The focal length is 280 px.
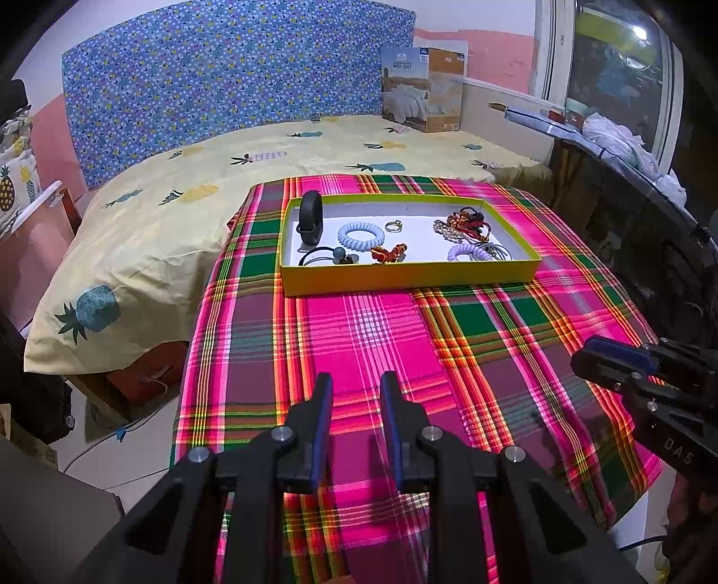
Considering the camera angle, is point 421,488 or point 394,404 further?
point 394,404

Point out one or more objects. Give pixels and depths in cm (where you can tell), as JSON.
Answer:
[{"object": "cluttered shelf", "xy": [606, 134]}, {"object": "red-orange braided cord", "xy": [388, 253]}, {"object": "pineapple sheet", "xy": [178, 188], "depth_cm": 64.5}, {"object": "shallow yellow-green tray", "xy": [404, 278], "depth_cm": 24.6}, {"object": "pale blue spiral hair tie", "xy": [361, 235]}, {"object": "lilac spiral tie", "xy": [463, 249]}]

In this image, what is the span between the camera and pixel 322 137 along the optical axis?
3.356ft

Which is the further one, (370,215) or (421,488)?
(370,215)

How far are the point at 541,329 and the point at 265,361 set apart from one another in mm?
260

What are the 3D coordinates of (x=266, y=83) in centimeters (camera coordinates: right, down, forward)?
(-43.8, -111.8, 97.9)

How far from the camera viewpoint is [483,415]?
0.174 metres

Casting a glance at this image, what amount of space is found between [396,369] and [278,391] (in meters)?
0.088

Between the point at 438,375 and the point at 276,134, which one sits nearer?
the point at 438,375

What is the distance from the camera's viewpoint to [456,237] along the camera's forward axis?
0.327m

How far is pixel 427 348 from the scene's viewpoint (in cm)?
21.6

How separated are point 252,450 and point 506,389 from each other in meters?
0.193

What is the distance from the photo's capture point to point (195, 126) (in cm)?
94.4

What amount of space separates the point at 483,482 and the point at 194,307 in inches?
21.48

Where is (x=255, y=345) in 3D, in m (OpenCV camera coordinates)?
(-0.080, 0.029, 0.210)

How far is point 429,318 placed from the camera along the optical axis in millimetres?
237

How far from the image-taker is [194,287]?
458mm

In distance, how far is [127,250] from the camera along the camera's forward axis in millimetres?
409
